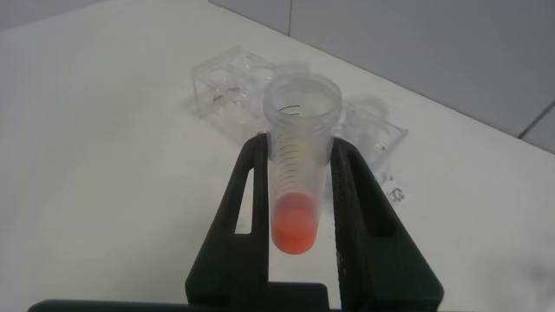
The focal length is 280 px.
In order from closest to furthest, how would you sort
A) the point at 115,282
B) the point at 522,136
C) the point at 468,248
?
the point at 115,282 < the point at 468,248 < the point at 522,136

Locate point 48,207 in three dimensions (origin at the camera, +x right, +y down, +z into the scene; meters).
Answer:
(-0.237, 0.050, 0.290)

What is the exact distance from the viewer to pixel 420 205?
0.302m

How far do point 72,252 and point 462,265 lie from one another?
365 millimetres

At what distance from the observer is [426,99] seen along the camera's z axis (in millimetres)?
421

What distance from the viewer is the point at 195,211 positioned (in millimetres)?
290

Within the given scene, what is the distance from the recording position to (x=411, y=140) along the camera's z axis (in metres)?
0.365

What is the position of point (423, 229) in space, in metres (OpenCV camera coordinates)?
(0.150, 0.071, 0.283)

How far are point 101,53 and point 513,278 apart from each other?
64.1cm

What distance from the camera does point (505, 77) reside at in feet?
1.122

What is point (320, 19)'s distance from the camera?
471mm

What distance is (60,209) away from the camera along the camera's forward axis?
28.9cm

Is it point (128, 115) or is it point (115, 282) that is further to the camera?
point (128, 115)

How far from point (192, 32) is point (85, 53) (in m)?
0.188

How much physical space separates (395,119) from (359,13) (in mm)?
171

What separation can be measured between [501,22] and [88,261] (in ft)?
1.630

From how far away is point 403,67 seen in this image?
1.383 feet

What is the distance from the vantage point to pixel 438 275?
0.833 ft

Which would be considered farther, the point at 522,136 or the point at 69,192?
the point at 522,136

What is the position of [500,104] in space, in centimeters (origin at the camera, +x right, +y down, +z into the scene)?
(29.2, -7.1, 36.1)

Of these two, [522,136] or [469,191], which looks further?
[522,136]

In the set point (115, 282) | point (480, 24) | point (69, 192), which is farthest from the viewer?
point (480, 24)

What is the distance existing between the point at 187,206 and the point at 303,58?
1.083 ft
